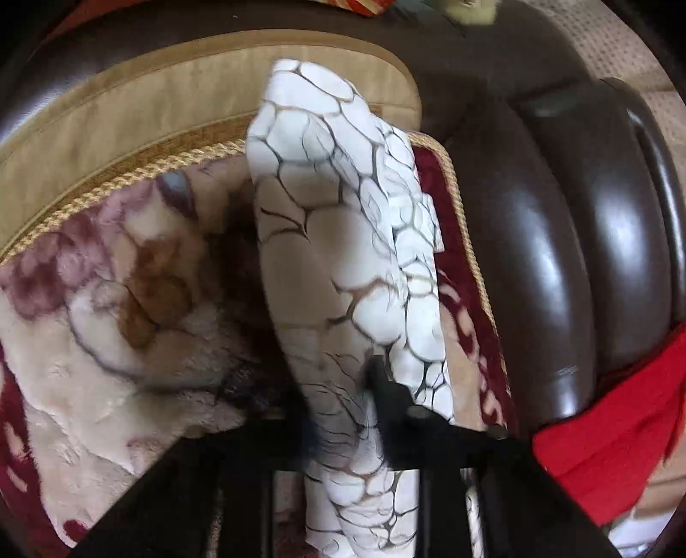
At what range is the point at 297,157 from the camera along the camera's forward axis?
0.09 meters

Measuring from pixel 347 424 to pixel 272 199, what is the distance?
0.313ft

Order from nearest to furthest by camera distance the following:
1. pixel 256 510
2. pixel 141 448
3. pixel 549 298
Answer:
pixel 256 510 < pixel 141 448 < pixel 549 298

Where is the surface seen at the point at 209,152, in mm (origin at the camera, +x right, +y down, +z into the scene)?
(-83, -90, 132)

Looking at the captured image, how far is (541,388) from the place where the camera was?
0.33 meters

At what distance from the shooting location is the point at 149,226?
111 mm

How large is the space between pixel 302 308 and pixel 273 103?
0.09 metres

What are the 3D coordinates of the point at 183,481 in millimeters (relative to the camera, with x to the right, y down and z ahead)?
(-40, 47, 46)

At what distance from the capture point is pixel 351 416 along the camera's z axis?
0.342 feet

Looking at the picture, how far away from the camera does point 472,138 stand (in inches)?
11.69

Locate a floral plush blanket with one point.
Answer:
[86,344]

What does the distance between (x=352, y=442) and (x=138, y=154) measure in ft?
0.64

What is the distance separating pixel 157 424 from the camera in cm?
9.2

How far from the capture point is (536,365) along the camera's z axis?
0.33m

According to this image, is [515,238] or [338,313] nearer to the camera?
[338,313]

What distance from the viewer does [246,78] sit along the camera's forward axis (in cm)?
12.4

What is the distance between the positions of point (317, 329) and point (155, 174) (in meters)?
0.13

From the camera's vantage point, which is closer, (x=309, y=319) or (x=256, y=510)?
(x=256, y=510)
